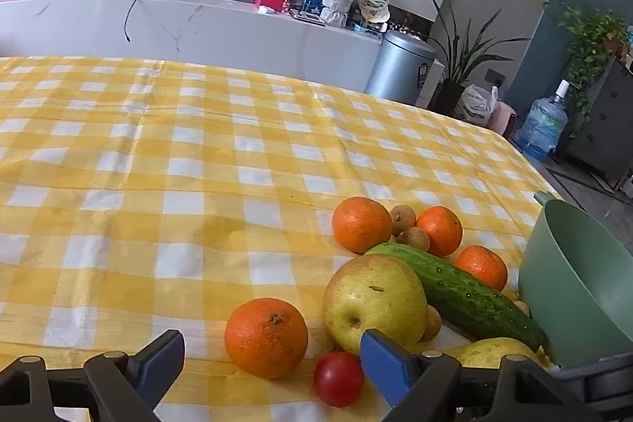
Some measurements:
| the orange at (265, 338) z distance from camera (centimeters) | 18.8 |
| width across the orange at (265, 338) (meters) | 0.044 |
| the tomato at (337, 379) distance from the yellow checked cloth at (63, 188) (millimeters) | 241 |
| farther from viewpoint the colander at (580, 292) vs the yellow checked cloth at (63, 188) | yellow checked cloth |
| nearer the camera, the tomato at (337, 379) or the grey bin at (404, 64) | tomato |
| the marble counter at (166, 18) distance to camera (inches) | 54.4 |
